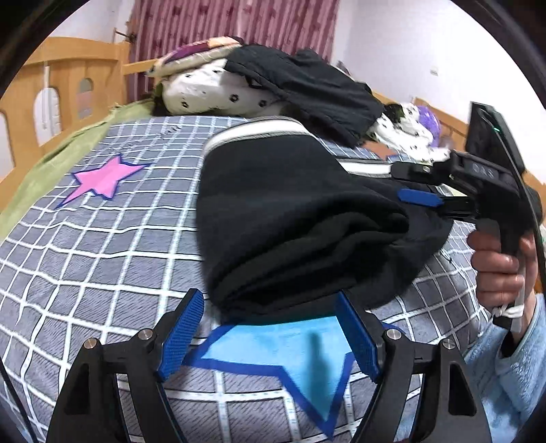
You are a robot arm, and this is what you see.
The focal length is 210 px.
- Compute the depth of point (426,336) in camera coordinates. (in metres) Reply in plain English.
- Approximately 0.147 m.
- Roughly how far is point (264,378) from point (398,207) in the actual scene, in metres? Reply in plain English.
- Around 0.158 m, point to point.
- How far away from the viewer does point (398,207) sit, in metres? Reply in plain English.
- Looks like 0.144 m.
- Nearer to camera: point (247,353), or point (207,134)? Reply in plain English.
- Point (247,353) is nearer.
